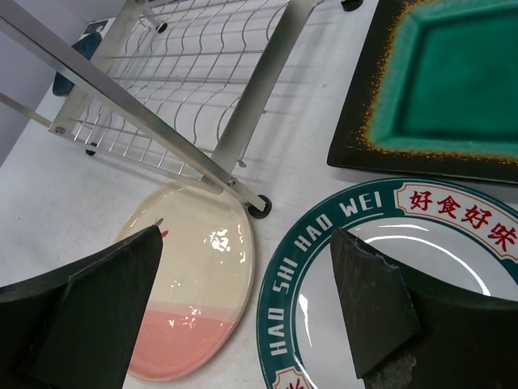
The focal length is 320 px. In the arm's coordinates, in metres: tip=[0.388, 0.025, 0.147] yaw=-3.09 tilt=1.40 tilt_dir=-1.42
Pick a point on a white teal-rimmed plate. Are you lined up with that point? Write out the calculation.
White teal-rimmed plate: pixel (448, 230)
Spot straight below the gripper: (330, 287)
Gap right in the image ≈ 0.089 m
Gap up in the image ≈ 0.028 m
Image right, in the arm's axes = (cos(yaw), sin(yaw)) = (cos(-3.09), sin(-3.09)) = (-0.999, -0.052)
Image up, in the arm's axes = (-sin(yaw), cos(yaw)) = (0.052, -0.999)
Move = gap right · image right + gap up · image up = 0.089 · (-0.999, -0.052) + 0.028 · (0.052, -0.999) = (-0.087, -0.033) m
Goal = tip + move = (0.388, 0.025) + (-0.087, -0.033) = (0.301, -0.008) m
Distance to move = √((-0.087)² + (-0.033)²) = 0.093 m
Lined up (within 0.02 m)? 0.093 ≥ 0.02, so no
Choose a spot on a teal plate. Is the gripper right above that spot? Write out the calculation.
Teal plate: pixel (432, 96)
Spot straight below the gripper: (330, 287)
Gap right in the image ≈ 0.104 m
Gap up in the image ≈ 0.142 m
Image right, in the arm's axes = (cos(yaw), sin(yaw)) = (cos(-3.09), sin(-3.09)) = (-0.999, -0.052)
Image up, in the arm's axes = (-sin(yaw), cos(yaw)) = (0.052, -0.999)
Move = gap right · image right + gap up · image up = 0.104 · (-0.999, -0.052) + 0.142 · (0.052, -0.999) = (-0.097, -0.147) m
Goal = tip + move = (0.388, 0.025) + (-0.097, -0.147) = (0.291, -0.122) m
Distance to move = √((-0.097)² + (-0.147)²) = 0.176 m
Lined up (within 0.02 m)? 0.176 ≥ 0.02, so no
